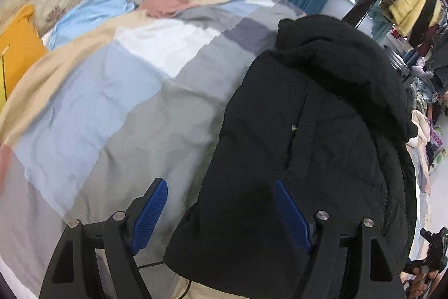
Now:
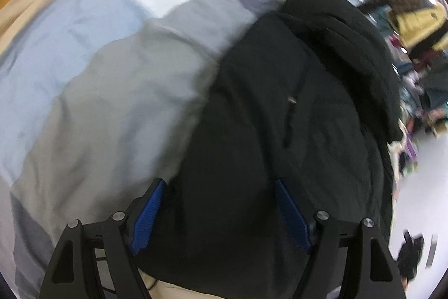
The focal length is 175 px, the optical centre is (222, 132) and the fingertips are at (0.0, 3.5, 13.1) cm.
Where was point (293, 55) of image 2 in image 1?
[288, 87]
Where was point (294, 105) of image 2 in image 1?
[295, 132]
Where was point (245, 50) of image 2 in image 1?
[244, 93]
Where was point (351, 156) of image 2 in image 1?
[359, 164]
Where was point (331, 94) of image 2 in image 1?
[332, 113]
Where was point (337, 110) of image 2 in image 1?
[339, 126]
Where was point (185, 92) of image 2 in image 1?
[204, 137]
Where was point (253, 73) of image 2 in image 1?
[253, 114]
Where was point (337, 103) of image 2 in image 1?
[339, 119]
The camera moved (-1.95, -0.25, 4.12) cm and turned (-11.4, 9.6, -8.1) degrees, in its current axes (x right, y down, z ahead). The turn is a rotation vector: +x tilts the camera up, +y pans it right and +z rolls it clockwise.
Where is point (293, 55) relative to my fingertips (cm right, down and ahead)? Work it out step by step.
Match in image 1: (288, 87)
Lens distortion: too large to triangulate
Depth: about 19.1 cm
Right of the camera: about 9.0 cm
Down from the camera: about -9.8 cm
Offset = (right, down, depth) - fingertips = (9.0, -9.8, 19.1) - (0.0, 3.5, 13.1) = (9.0, -13.3, 6.0) cm
If I closed now, would that point be between the fingertips? no
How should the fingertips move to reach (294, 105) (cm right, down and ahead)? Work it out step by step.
Match in image 1: (295, 132)
Lens distortion: small
With the camera's turn undone = (295, 132) rotated by (11.4, -9.6, 8.1) degrees = (265, 106)
Shift in x = 265 - 294 = -29 px
Pixels from centre = 265 - 222 = 43 px
Depth = (focal length * move right - pixels from centre * move ahead) / shift = (175 * (-1.95) - 43 * 4.12) / (-29) = (-341.25 - 177.16) / (-29) = -518.41 / (-29) = 17.9 cm
Right of the camera: about 8.0 cm
Down from the camera: about -3.0 cm
Offset = (right, down, depth) - fingertips = (8.0, -3.0, 17.9) - (0.0, 3.5, 13.1) = (8.0, -6.5, 4.8) cm
If I closed now, would that point be between the fingertips? no
